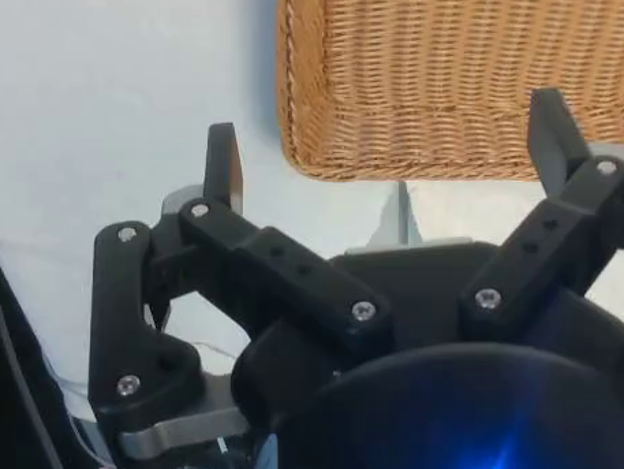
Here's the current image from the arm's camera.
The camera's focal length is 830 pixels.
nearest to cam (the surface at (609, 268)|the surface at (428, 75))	The surface at (428, 75).
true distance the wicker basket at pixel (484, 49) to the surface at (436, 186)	141 millimeters.
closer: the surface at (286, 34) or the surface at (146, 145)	The surface at (286, 34).
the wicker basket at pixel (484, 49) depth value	602 millimeters.
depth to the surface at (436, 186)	708 millimeters.
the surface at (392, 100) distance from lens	632 millimeters.
